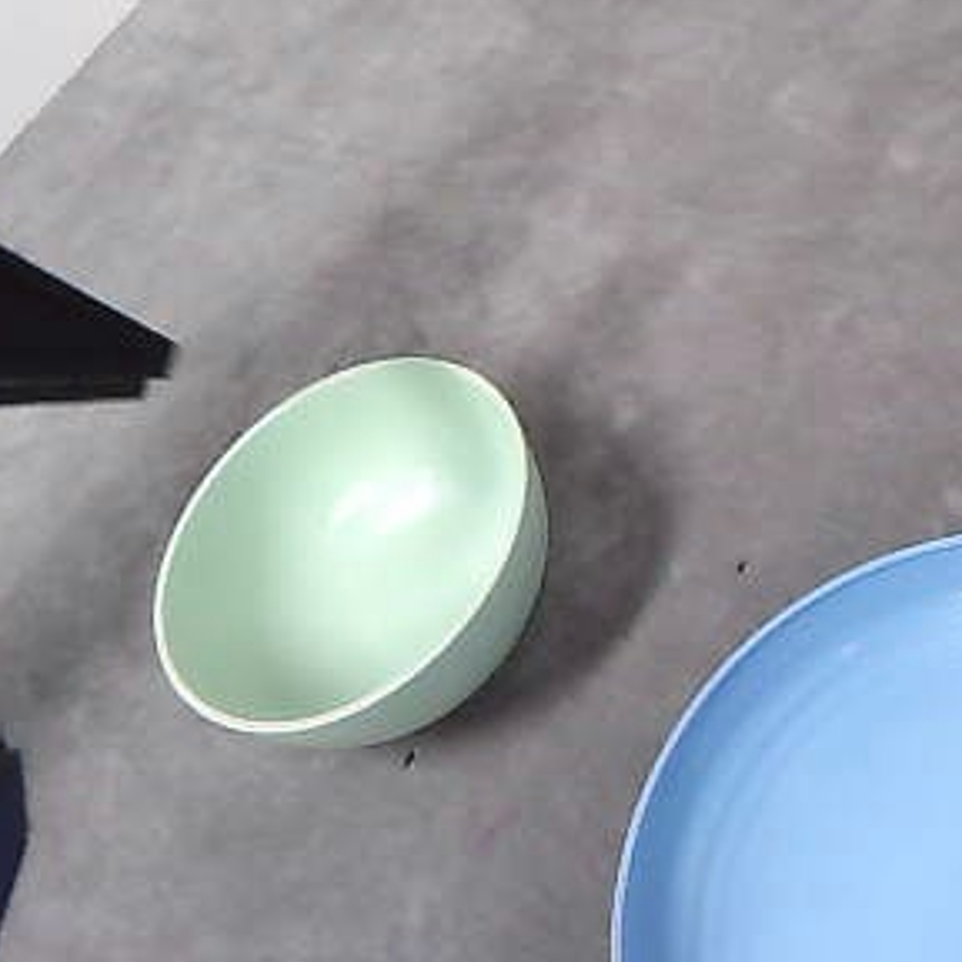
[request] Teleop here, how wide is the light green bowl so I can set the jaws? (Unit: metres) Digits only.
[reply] 0.133
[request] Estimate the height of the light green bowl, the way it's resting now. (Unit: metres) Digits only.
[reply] 0.051
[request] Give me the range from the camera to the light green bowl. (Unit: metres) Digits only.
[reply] 0.533
